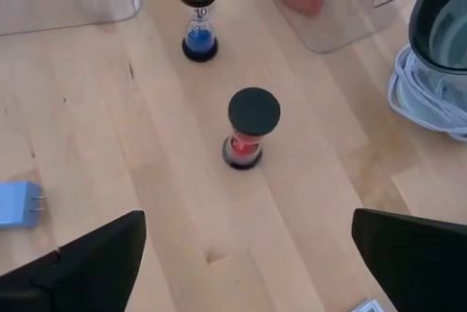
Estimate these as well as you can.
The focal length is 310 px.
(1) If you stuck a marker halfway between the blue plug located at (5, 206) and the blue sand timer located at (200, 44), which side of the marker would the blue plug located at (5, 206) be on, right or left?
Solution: left
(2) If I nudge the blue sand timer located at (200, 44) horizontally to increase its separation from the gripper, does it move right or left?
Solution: left
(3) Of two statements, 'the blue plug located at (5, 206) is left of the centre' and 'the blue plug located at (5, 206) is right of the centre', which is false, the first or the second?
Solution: the second
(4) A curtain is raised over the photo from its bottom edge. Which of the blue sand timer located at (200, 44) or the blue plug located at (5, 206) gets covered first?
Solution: the blue plug
